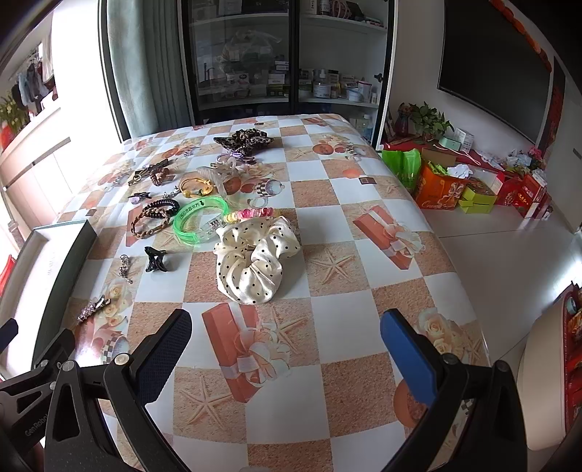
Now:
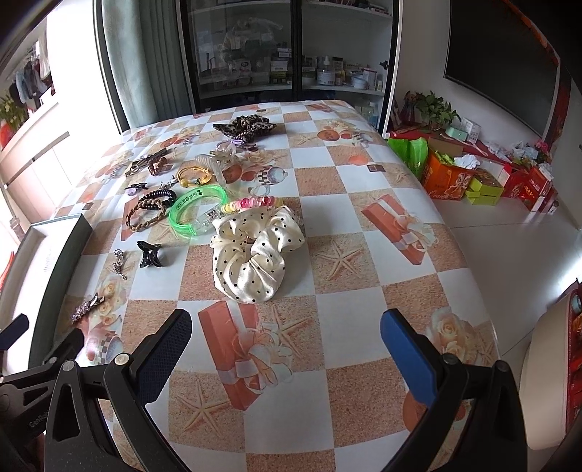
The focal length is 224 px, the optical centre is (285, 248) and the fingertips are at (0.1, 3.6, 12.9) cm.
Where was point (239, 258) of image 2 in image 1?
[240, 264]
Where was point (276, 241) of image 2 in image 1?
[274, 248]
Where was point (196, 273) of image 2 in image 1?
[200, 278]
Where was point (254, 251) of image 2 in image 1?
[254, 257]
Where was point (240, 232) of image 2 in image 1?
[242, 240]
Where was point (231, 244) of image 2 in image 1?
[233, 251]
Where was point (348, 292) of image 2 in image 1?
[340, 295]
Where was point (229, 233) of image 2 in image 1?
[232, 241]
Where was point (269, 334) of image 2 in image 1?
[268, 333]
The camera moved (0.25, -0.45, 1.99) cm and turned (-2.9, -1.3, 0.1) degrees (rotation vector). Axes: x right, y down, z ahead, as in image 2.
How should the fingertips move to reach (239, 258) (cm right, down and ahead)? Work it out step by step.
In image 1: (240, 264)
Lens distortion: small
Corrected for the turn = (240, 264) rotated by (2.9, 1.3, -0.1) degrees = (245, 253)
Disparity in x = 245 - 239 = 6 px, too small to triangulate
Depth by eye ≈ 19.4 cm
Right of the camera = (x - centre x) · depth / focal length = (239 - 285) · 19.4 / 224 = -4.0 cm
Down from the camera = (y - centre y) · depth / focal length = (258 - 248) · 19.4 / 224 = 0.9 cm
Offset = (right, down, depth) - fingertips = (-4.0, 0.9, 19.4) - (0.1, 3.6, 12.9) = (-4.1, -2.7, 6.5) cm
Between the fingers? no
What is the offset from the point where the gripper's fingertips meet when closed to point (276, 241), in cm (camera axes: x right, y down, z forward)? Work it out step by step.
In image 1: (274, 248)
Lens distortion: small
Corrected for the turn = (274, 248) rotated by (2.9, 1.3, -0.1) degrees = (279, 237)
Disparity in y = 237 - 241 = -4 px, too small to triangulate
Depth by eye ≈ 19.4 cm
Right of the camera = (x - centre x) · depth / focal length = (276 - 285) · 19.4 / 224 = -0.8 cm
Down from the camera = (y - centre y) · depth / focal length = (241 - 248) · 19.4 / 224 = -0.6 cm
Offset = (right, down, depth) - fingertips = (-0.8, -0.6, 19.4) - (0.1, 3.6, 12.9) = (-0.9, -4.2, 6.5) cm
Between the fingers? no
